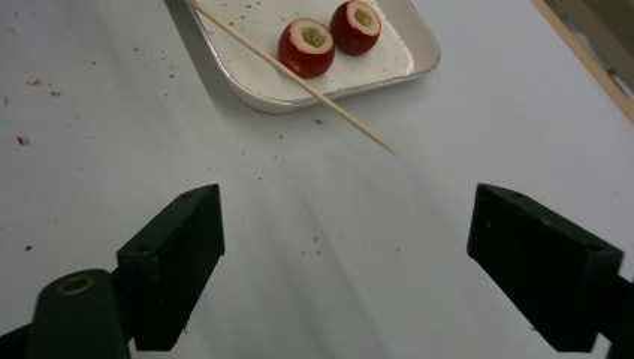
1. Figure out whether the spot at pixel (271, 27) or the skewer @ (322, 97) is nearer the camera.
The skewer @ (322, 97).
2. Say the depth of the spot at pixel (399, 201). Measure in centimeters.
It's 17.6 centimeters away.
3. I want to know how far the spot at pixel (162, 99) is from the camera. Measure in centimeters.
15.2 centimeters or so.
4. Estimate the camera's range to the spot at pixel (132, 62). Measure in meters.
Depth: 0.155 meters.
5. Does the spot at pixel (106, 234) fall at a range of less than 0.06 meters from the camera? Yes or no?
no
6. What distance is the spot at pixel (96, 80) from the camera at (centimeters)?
Around 14.5 centimeters.
